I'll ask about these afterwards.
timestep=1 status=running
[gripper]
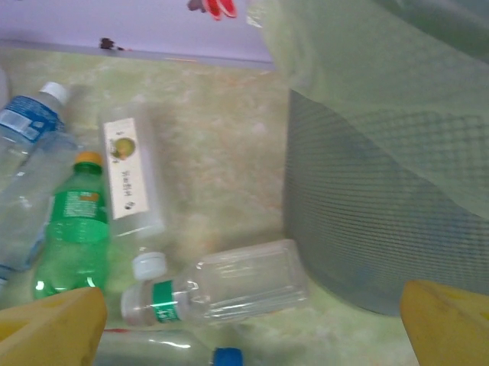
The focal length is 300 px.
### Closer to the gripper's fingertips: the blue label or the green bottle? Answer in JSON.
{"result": "green bottle"}

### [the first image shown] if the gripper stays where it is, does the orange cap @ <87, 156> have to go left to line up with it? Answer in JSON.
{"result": false}

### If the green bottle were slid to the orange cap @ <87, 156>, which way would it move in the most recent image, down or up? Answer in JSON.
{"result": "up"}

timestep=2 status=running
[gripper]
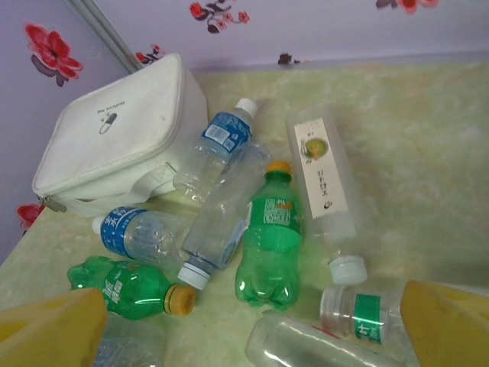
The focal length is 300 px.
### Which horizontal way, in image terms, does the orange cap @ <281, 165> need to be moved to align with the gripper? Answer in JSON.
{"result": "left"}

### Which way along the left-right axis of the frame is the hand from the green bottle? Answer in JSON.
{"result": "left"}

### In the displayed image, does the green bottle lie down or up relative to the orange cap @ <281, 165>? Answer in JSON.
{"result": "down"}

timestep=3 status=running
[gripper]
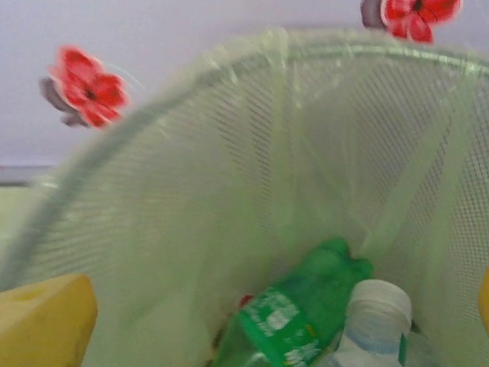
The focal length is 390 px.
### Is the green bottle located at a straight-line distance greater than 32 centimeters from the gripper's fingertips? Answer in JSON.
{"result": false}

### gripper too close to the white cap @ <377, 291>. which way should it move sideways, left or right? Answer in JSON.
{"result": "left"}

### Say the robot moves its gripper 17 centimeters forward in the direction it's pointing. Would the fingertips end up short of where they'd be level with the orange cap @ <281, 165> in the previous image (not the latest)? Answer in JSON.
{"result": true}

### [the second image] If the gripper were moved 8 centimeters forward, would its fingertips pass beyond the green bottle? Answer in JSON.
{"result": false}

